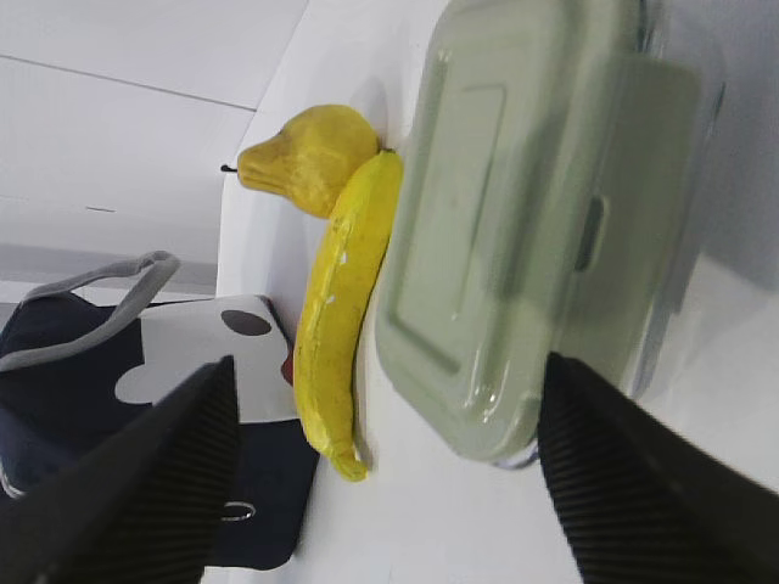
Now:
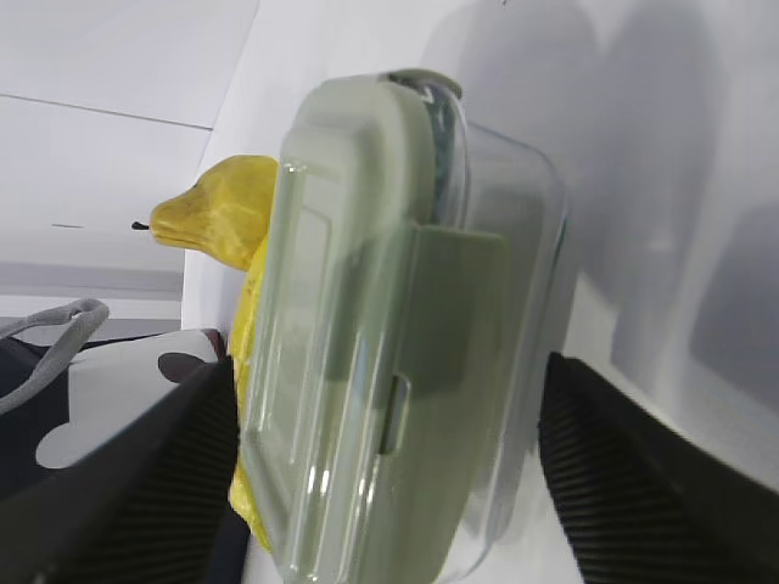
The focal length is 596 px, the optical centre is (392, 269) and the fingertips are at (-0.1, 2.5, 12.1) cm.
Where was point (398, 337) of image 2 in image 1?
[601, 159]
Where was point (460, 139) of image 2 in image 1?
out of view
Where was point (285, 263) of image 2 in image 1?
[433, 148]
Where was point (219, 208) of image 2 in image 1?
[306, 152]
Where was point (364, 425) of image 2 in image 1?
[563, 244]
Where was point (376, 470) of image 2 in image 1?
[571, 285]
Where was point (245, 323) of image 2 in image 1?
[329, 261]
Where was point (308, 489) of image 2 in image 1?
[491, 320]
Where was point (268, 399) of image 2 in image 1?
[412, 280]
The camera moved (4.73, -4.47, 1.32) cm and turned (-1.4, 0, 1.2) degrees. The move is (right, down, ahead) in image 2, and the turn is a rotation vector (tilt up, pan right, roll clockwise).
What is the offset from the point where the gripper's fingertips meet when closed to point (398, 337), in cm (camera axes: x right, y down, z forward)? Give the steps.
Same point in image 1: (601, 159)
Lens distortion: small
Without the rotation = (601, 159) rotated by (1.4, 0, -1.2) degrees = (600, 139)
Shift in x = 600 - 398 = 202 px
Pixels from centre = 600 - 392 = 208 px
Depth = (focal length * move right - pixels from centre * move ahead) / shift = (596 * 4.73 - 208 * 1.32) / 202 = (2819.08 - 274.56) / 202 = 2544.52 / 202 = 12.6 cm
Right of the camera = (x - centre x) * depth / focal length = (398 - 392) * 12.6 / 596 = 0.1 cm
Down from the camera = (y - centre y) * depth / focal length = (337 - 269) * 12.6 / 596 = 1.4 cm
Offset = (right, down, depth) - fingertips = (0.1, 1.4, 12.6) - (-0.1, 2.5, 12.1) = (0.2, -1.1, 0.5) cm
Between the fingers? maybe
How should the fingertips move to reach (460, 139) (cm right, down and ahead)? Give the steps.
Same point in image 1: out of view, so can't triangulate
Estimated depth ≈ 13.2 cm
Right of the camera = (x - centre x) * depth / focal length = (460 - 392) * 13.2 / 596 = 1.5 cm
Down from the camera = (y - centre y) * depth / focal length = (139 - 269) * 13.2 / 596 = -2.9 cm
Offset = (right, down, depth) - fingertips = (1.5, -2.9, 13.2) - (-0.1, 2.5, 12.1) = (1.6, -5.4, 1.1) cm
Between the fingers? no
